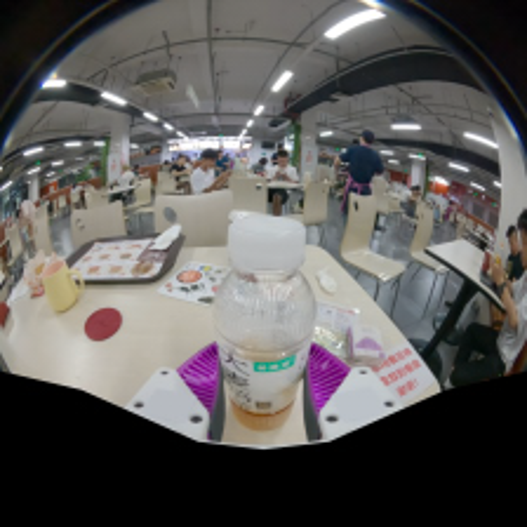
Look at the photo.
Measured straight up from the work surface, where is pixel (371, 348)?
24 millimeters.
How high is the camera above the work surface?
245 millimeters.
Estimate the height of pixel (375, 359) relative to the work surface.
16 millimeters.
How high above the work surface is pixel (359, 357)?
19 millimeters.
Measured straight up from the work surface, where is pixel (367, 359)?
16 millimeters.
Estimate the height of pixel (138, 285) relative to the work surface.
0 millimeters.
